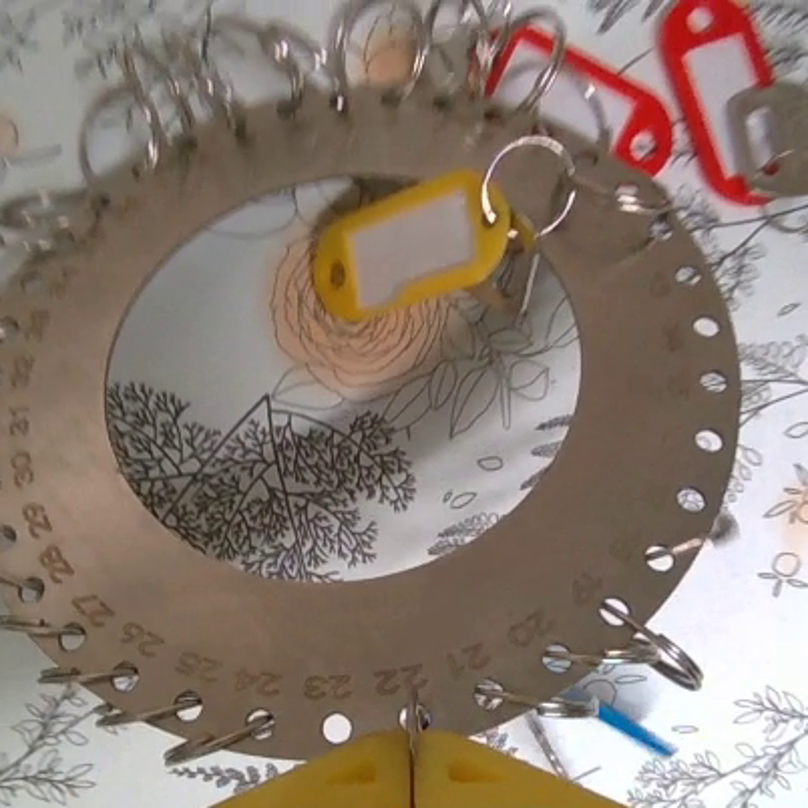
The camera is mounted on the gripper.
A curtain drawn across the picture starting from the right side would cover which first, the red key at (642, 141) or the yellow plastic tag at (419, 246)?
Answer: The red key
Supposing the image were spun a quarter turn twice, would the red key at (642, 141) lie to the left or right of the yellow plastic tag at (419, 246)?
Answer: Left
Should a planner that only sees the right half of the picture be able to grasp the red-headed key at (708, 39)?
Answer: Yes
